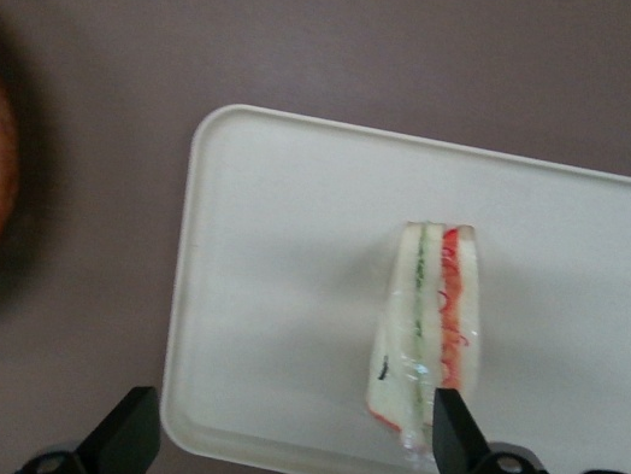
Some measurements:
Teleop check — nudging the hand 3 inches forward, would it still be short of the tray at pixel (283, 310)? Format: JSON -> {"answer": true}
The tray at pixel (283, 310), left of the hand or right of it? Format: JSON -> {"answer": "left"}
